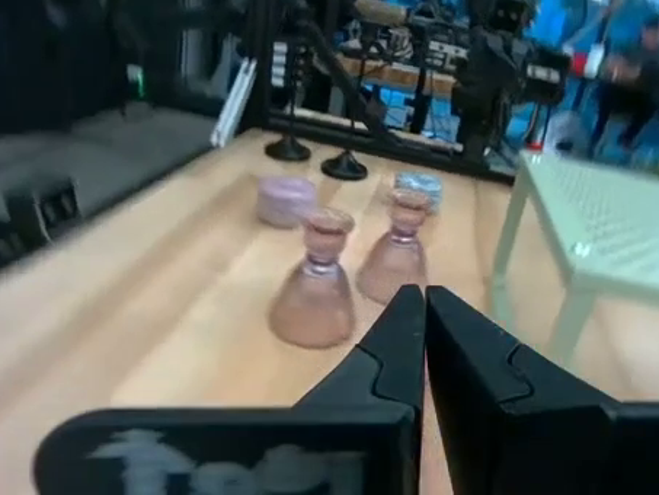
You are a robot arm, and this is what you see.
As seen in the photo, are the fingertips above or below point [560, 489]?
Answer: above
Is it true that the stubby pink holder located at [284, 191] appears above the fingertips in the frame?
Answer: yes
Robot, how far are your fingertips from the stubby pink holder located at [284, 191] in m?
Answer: 0.402 metres
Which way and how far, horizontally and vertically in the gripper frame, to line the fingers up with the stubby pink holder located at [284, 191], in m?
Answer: left: 0.119 metres, down: 0.078 metres
